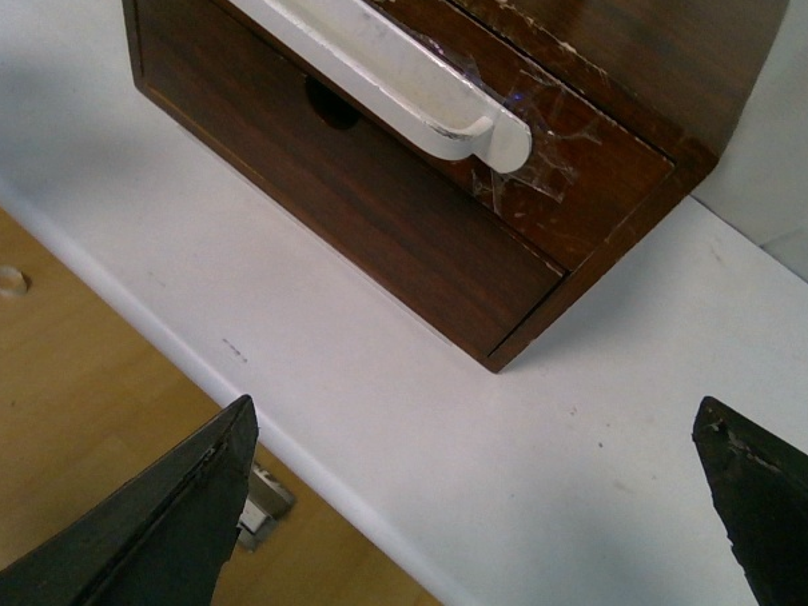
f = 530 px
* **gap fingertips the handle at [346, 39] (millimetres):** 219
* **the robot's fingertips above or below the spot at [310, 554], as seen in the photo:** above
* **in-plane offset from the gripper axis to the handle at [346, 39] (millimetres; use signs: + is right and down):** [-45, -47]
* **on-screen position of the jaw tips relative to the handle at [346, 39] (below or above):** below
